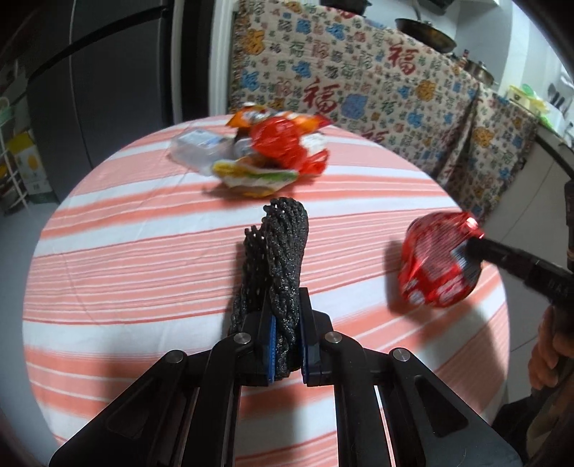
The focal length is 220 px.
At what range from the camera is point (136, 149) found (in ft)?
0.92

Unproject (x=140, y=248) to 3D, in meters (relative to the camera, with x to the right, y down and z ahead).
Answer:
(-0.132, 0.009, 0.171)

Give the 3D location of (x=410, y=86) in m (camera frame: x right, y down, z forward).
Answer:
(0.417, -0.509, 0.528)

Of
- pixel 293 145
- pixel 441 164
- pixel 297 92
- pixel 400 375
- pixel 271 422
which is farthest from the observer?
pixel 441 164

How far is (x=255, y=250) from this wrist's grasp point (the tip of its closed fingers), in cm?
3.5

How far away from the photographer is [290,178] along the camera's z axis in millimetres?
205

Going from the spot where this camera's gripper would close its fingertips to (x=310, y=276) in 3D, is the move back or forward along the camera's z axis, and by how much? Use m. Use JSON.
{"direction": "forward", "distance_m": 0.051}

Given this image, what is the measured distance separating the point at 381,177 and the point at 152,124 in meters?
0.69

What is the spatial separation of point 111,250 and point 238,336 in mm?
170

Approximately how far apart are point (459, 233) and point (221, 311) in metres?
0.18

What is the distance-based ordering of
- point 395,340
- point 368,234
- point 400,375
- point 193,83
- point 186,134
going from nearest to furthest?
point 400,375
point 395,340
point 368,234
point 186,134
point 193,83

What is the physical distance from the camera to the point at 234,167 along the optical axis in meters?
0.20

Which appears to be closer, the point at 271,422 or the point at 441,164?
the point at 271,422

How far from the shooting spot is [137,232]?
181 millimetres

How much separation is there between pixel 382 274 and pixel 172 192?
0.24 metres

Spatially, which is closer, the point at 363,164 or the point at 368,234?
the point at 368,234

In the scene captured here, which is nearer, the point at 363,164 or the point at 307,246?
the point at 307,246

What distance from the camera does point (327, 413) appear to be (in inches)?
4.33

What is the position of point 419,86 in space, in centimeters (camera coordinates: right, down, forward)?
(45.5, -51.8, 52.5)

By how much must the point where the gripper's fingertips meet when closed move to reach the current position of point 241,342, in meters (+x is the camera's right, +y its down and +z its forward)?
(-0.016, 0.004, -0.056)

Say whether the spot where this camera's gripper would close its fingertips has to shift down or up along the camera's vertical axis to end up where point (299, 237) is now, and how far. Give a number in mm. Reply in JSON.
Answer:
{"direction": "up", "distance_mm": 35}

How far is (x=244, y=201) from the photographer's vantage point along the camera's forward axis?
23.0 centimetres

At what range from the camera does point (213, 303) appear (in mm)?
153

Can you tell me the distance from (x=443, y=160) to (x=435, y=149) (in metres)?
0.07

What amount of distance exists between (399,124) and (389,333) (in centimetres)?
77.1

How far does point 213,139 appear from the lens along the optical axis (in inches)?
9.96

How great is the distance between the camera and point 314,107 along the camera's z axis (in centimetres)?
61.0
